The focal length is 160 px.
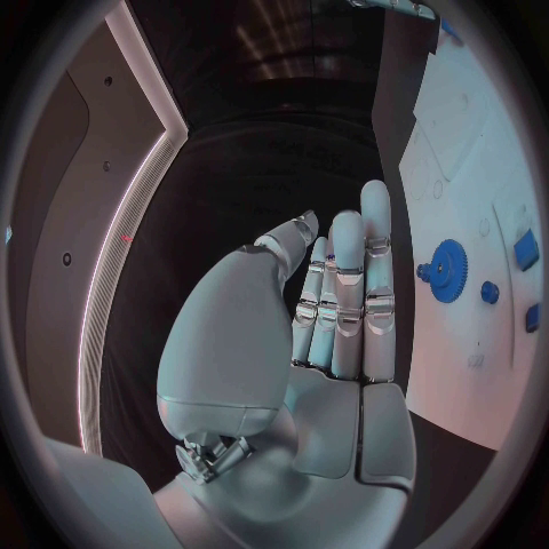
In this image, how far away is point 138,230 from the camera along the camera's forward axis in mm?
1016

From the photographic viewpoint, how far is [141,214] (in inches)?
40.36

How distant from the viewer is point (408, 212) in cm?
22.7

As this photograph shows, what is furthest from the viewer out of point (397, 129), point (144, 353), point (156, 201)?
point (156, 201)

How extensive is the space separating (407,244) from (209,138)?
150.9 cm

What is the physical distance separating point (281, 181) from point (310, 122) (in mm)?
499

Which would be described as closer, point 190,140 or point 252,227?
point 252,227

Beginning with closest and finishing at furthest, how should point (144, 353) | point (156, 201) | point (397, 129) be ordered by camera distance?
point (397, 129), point (144, 353), point (156, 201)

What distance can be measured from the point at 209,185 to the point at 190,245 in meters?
0.356

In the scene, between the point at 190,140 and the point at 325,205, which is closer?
the point at 325,205

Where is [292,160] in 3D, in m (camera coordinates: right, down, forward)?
(0.090, -0.541, 0.830)

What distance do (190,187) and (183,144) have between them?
0.679 m

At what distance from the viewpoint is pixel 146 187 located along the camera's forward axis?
3.363 feet

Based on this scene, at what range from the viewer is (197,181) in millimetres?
972

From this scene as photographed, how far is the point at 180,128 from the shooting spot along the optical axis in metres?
1.137

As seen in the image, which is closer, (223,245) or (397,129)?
(397,129)

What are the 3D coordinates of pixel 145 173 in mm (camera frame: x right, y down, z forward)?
(-1170, -725, 986)

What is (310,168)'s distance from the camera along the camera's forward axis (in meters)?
0.790

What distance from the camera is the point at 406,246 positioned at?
23.6 centimetres

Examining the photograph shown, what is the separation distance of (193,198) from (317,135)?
2.927 feet

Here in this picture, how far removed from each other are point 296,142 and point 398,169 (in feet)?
2.592

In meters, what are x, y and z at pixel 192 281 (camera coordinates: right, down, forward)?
(-0.450, 0.031, 0.763)

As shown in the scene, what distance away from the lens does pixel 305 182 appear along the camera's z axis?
772mm
